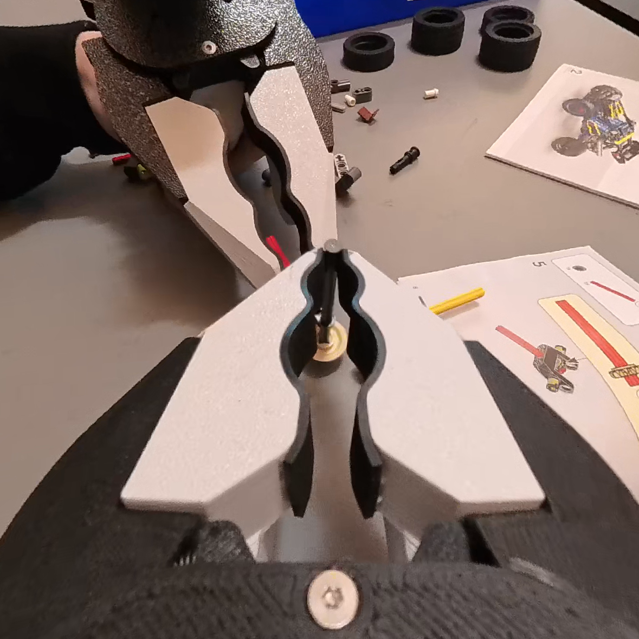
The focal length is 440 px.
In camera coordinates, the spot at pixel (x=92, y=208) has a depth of 0.272 meters.
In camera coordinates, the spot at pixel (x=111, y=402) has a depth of 0.196 meters.
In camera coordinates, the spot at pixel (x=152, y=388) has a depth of 0.084 meters.
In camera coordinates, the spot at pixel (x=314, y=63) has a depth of 0.182 meters.
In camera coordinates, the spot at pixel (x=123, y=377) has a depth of 0.202 meters.
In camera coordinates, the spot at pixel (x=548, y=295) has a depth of 0.196 meters.
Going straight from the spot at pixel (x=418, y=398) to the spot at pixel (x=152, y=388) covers 0.050 meters.
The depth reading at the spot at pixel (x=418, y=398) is 0.081 meters.
